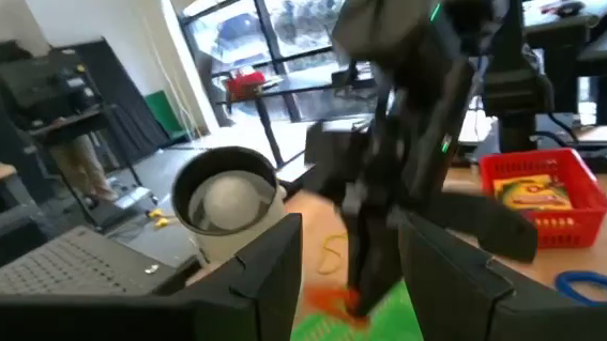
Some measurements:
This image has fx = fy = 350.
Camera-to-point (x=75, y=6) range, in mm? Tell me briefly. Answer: Depth: 3613 mm.
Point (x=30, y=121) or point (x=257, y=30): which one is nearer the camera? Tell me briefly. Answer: Point (x=30, y=121), by the look of it.
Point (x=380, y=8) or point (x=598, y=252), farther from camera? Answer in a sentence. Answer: Point (x=598, y=252) is further away.
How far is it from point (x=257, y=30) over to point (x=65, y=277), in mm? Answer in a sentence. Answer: That's roughly 3866 mm.
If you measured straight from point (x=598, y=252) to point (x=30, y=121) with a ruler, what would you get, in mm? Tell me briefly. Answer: Around 3397 mm.
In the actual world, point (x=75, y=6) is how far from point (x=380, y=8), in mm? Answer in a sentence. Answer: My estimate is 4453 mm.
